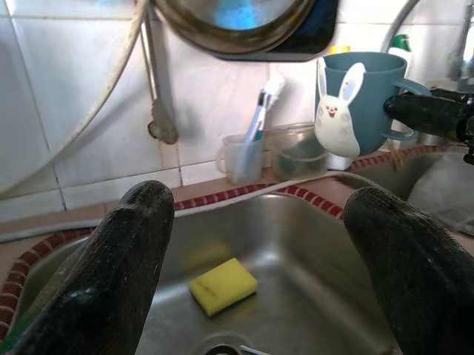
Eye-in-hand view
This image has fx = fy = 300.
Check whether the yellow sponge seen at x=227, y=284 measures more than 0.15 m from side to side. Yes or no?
No.
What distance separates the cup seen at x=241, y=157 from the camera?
Depth: 51.6 cm.
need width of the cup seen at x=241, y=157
Just about 8.6 cm.
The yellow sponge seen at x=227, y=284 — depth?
I'd estimate 48.7 cm.
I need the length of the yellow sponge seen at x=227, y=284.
That's around 9.4 cm.
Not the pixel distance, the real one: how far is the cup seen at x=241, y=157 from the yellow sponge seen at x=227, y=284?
~21.3 cm
